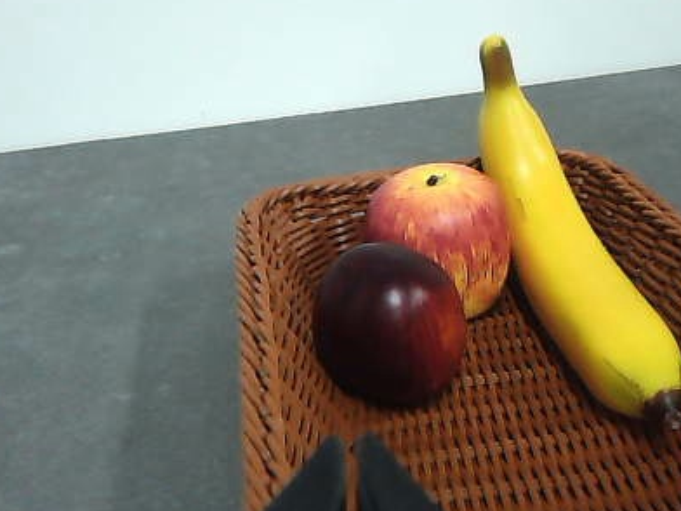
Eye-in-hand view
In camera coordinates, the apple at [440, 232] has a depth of 34.7 cm.
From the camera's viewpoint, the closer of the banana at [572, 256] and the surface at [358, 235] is the banana at [572, 256].
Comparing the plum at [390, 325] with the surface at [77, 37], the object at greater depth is the surface at [77, 37].
